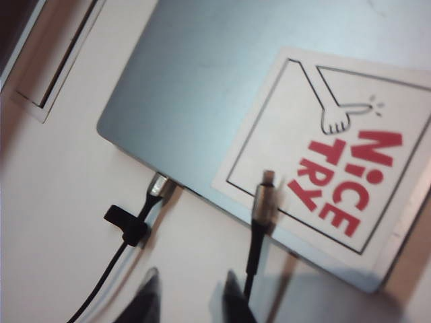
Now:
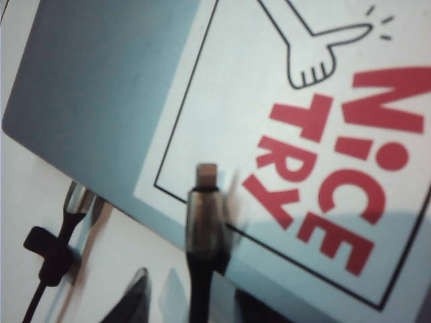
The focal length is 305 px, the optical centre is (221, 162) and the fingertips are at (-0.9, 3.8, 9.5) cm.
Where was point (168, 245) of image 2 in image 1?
[232, 222]
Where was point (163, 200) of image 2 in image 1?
[232, 191]
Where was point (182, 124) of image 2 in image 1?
[250, 145]
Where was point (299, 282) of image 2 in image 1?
[316, 240]
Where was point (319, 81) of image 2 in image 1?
[339, 131]
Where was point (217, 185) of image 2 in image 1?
[273, 183]
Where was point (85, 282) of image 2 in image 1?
[154, 247]
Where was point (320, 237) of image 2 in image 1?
[332, 216]
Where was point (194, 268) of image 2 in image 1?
[256, 229]
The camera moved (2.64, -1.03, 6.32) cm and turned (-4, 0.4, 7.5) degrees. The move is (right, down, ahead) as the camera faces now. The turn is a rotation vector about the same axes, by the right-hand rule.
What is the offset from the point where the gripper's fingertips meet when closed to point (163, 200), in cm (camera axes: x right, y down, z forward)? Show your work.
Match in image 1: (232, 191)
Lens distortion: small
With the camera's turn undone = (232, 191) rotated by (4, -0.4, -7.5) degrees = (232, 168)
Disparity in x = 232 - 163 = 69 px
Pixels from centre = 232 - 221 = 11 px
Depth = (focal length * move right - pixels from centre * move ahead) / disparity = (305 * 2.64 - 11 * 6.32) / 69 = (805.2 - 69.52) / 69 = 735.68 / 69 = 10.7 cm
Right of the camera = (x - centre x) * depth / focal length = (163 - 221) * 10.7 / 305 = -2.0 cm
Down from the camera = (y - centre y) * depth / focal length = (200 - 162) * 10.7 / 305 = 1.3 cm
Offset = (right, down, depth) - fingertips = (-2.0, 1.3, 10.7) - (-0.9, 3.8, 9.5) = (-1.1, -2.5, 1.2) cm
Between the fingers? no
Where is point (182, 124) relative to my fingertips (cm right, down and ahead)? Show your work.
Match in image 1: (250, 145)
Lens distortion: small
With the camera's turn undone = (250, 145) rotated by (4, -0.4, -7.5) degrees = (244, 120)
Disparity in x = 244 - 182 = 62 px
Pixels from centre = 244 - 221 = 23 px
Depth = (focal length * move right - pixels from centre * move ahead) / disparity = (305 * 2.64 - 23 * 6.32) / 62 = (805.2 - 145.36) / 62 = 659.84 / 62 = 10.6 cm
Right of the camera = (x - centre x) * depth / focal length = (182 - 221) * 10.6 / 305 = -1.4 cm
Down from the camera = (y - centre y) * depth / focal length = (124 - 162) * 10.6 / 305 = -1.3 cm
Offset = (right, down, depth) - fingertips = (-1.4, -1.3, 10.6) - (-0.9, 3.8, 9.5) = (-0.5, -5.1, 1.1) cm
Between the fingers? no
